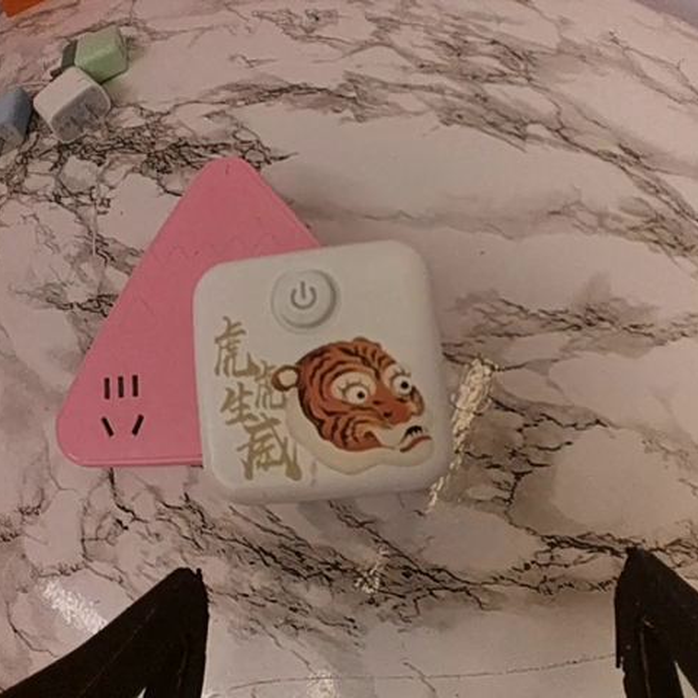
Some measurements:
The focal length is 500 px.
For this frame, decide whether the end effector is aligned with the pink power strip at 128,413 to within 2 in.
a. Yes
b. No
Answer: b
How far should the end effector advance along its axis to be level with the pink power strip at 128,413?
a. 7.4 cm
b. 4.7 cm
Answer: a
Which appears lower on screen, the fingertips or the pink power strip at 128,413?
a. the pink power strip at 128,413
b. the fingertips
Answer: b
